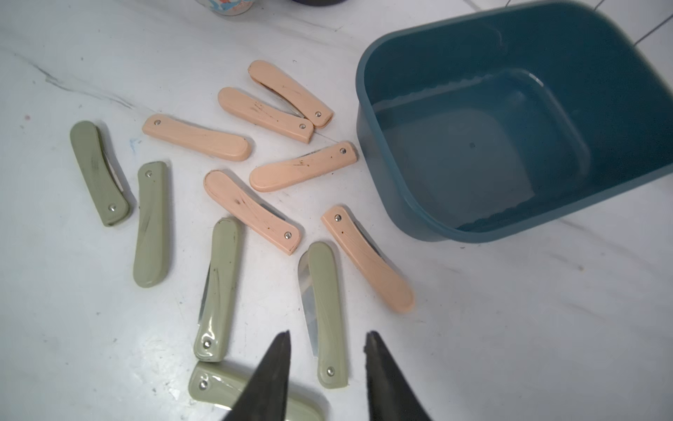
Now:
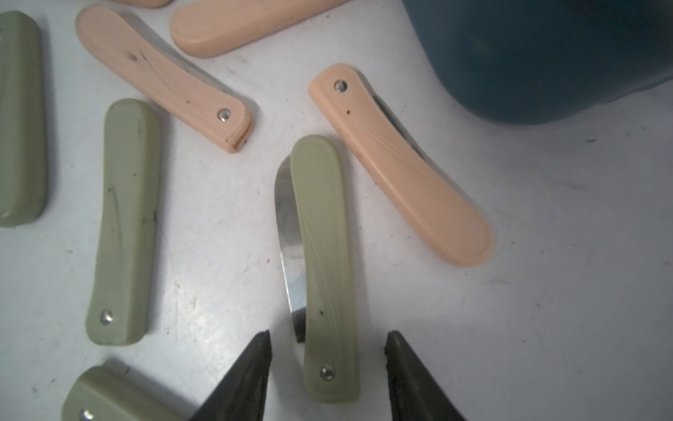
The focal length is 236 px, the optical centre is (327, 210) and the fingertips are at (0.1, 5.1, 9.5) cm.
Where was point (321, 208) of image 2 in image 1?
[326, 281]
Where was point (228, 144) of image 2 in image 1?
[290, 252]
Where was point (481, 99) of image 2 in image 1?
[407, 230]
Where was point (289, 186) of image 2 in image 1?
[310, 268]
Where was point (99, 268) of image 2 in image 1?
[205, 315]
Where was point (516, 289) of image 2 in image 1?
[428, 325]
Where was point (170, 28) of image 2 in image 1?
[250, 178]
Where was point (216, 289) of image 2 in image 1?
[269, 326]
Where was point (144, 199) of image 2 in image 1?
[233, 276]
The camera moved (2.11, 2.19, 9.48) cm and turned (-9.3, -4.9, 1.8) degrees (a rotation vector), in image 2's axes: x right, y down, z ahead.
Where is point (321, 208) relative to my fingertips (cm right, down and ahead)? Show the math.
Match in image 1: (326, 281)
Lens distortion: small, but non-square pixels can throw off triangulation
Estimated depth ~ 9.6 cm
Right of the camera = (x - centre x) * depth / focal length = (321 - 327) * 9.6 / 236 = -0.2 cm
Down from the camera = (y - centre y) * depth / focal length = (208 - 210) * 9.6 / 236 = -0.1 cm
From the fingertips = (right, down, depth) - fingertips = (-0.2, -0.1, 9.6) - (0.1, 5.1, 9.5) = (-0.3, -5.2, 0.1) cm
If I closed now, would that point be between the fingertips? no
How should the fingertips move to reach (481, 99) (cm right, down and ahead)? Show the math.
Match in image 1: (407, 230)
Lens distortion: small, but non-square pixels can throw off triangulation
Estimated depth ~ 9.3 cm
Right of the camera ~ 6.1 cm
Down from the camera ~ -4.1 cm
From the fingertips = (right, down, depth) - fingertips = (6.1, -4.1, 9.3) - (0.1, 5.1, 9.5) = (6.0, -9.2, -0.2) cm
If I closed now, would that point be between the fingertips? no
